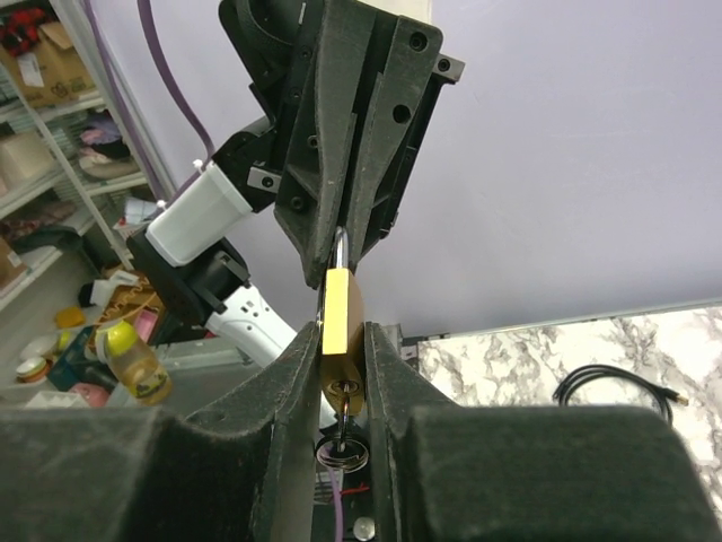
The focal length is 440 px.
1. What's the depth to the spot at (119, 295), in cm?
Approx. 215.6 cm
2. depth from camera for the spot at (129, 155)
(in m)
Approx. 2.045 m
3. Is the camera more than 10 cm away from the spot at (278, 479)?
No
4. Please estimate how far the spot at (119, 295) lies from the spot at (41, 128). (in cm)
Approx. 83.8 cm
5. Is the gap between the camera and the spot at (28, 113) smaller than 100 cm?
No
